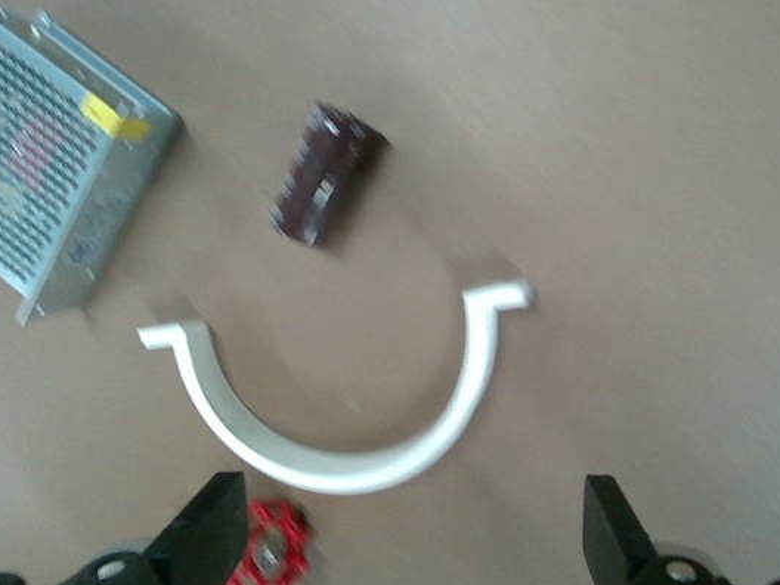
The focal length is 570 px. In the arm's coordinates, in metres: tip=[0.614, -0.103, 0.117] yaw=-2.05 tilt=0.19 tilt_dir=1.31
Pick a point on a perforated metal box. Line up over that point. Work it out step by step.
Perforated metal box: at (48, 194)
Going straight down, the gripper lands at: (470, 394)
Offset right in the image ~ -0.205 m
Offset up in the image ~ 0.097 m
Image right, in the arm's axes = (cos(yaw), sin(yaw)) = (cos(-2.05), sin(-2.05)) = (-0.461, -0.887)
Image up, in the arm's axes = (-sin(yaw), cos(yaw)) = (0.887, -0.461)
Move = offset right * image right + offset up * image up = -0.205 * (-0.461, -0.887) + 0.097 * (0.887, -0.461) = (0.181, 0.137) m
Target = tip + move = (0.614, -0.103) + (0.181, 0.137) = (0.795, 0.034) m
Length of the move = sqrt(0.181**2 + 0.137**2) = 0.227 m
Lined up before moving (within 0.02 m)? 0.227 >= 0.02, so no
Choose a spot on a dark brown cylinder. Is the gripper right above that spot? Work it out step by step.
Dark brown cylinder: at (324, 175)
Going straight down, the gripper lands at: (470, 394)
Offset right in the image ~ -0.064 m
Offset up in the image ~ 0.101 m
Image right, in the arm's axes = (cos(yaw), sin(yaw)) = (cos(-2.05), sin(-2.05)) = (-0.461, -0.887)
Image up, in the arm's axes = (-sin(yaw), cos(yaw)) = (0.887, -0.461)
Move = offset right * image right + offset up * image up = -0.064 * (-0.461, -0.887) + 0.101 * (0.887, -0.461) = (0.119, 0.010) m
Target = tip + move = (0.614, -0.103) + (0.119, 0.010) = (0.733, -0.093) m
Length of the move = sqrt(0.119**2 + 0.010**2) = 0.119 m
Lined up (within 0.02 m)? 0.119 >= 0.02, so no
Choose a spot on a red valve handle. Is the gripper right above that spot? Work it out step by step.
Red valve handle: at (269, 573)
Going straight down, the gripper lands at: (470, 394)
Offset right in the image ~ -0.104 m
Offset up in the image ~ -0.096 m
Image right, in the arm's axes = (cos(yaw), sin(yaw)) = (cos(-2.05), sin(-2.05)) = (-0.461, -0.887)
Image up, in the arm's axes = (-sin(yaw), cos(yaw)) = (0.887, -0.461)
Move = offset right * image right + offset up * image up = -0.104 * (-0.461, -0.887) + (-0.096) * (0.887, -0.461) = (-0.037, 0.137) m
Target = tip + move = (0.614, -0.103) + (-0.037, 0.137) = (0.577, 0.034) m
Length of the move = sqrt((-0.037)**2 + 0.137**2) = 0.142 m
Lined up (within 0.02 m)? 0.142 >= 0.02, so no
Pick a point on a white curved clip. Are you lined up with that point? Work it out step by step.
White curved clip: at (346, 473)
Going straight down, the gripper lands at: (470, 394)
Offset right in the image ~ -0.066 m
Offset up in the image ~ -0.048 m
Image right, in the arm's axes = (cos(yaw), sin(yaw)) = (cos(-2.05), sin(-2.05)) = (-0.461, -0.887)
Image up, in the arm's axes = (-sin(yaw), cos(yaw)) = (0.887, -0.461)
Move = offset right * image right + offset up * image up = -0.066 * (-0.461, -0.887) + (-0.048) * (0.887, -0.461) = (-0.012, 0.081) m
Target = tip + move = (0.614, -0.103) + (-0.012, 0.081) = (0.602, -0.022) m
Length of the move = sqrt((-0.012)**2 + 0.081**2) = 0.082 m
Lined up (within 0.02 m)? 0.082 >= 0.02, so no
